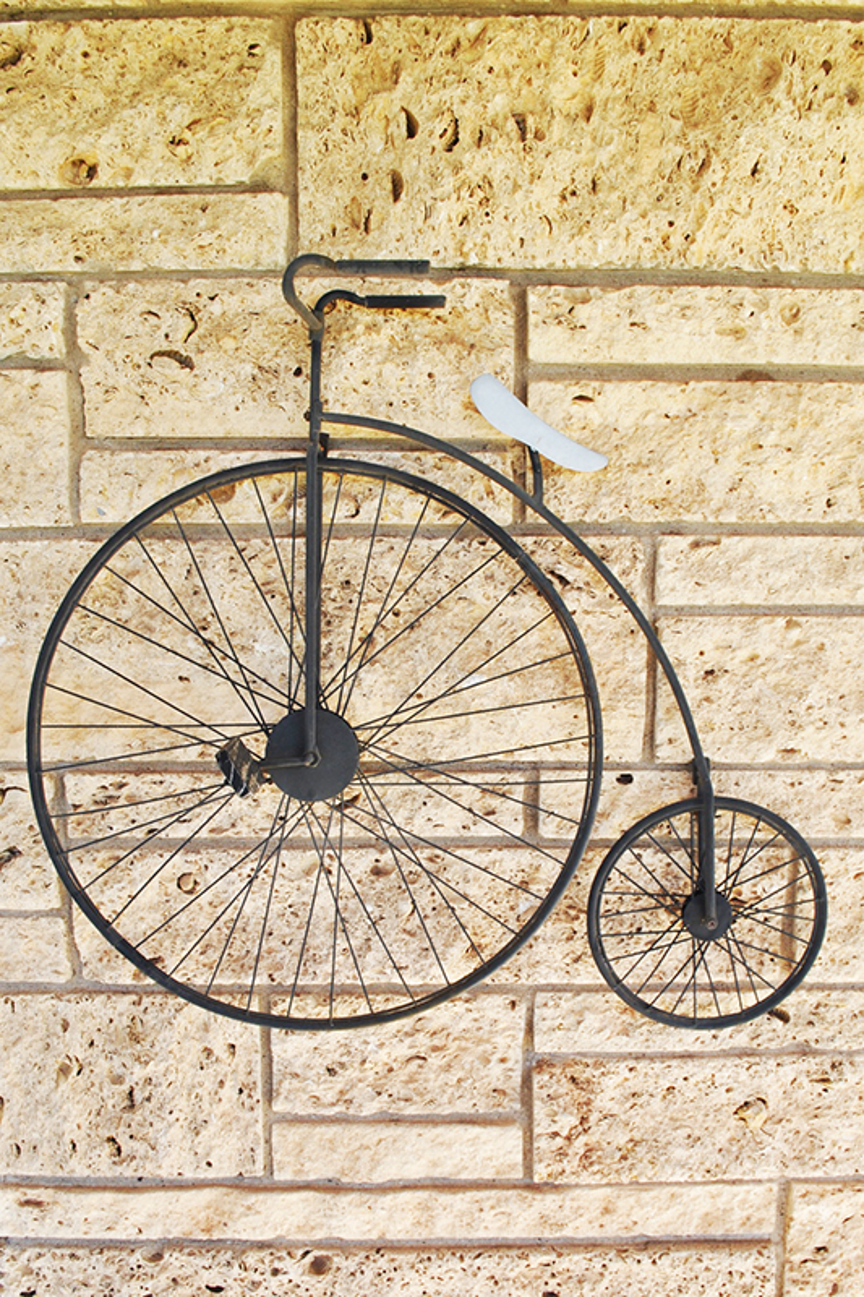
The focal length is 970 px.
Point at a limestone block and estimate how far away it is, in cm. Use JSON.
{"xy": [179, 469], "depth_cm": 77.2}
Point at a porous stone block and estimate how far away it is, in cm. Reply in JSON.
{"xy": [396, 1151], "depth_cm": 81.1}
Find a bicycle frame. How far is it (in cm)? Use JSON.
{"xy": [482, 469], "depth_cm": 70.7}
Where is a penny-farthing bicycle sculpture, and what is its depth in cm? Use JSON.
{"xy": [378, 749], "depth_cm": 78.0}
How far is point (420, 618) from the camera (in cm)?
77.8
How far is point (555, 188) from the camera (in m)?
0.750
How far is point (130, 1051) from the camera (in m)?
0.809
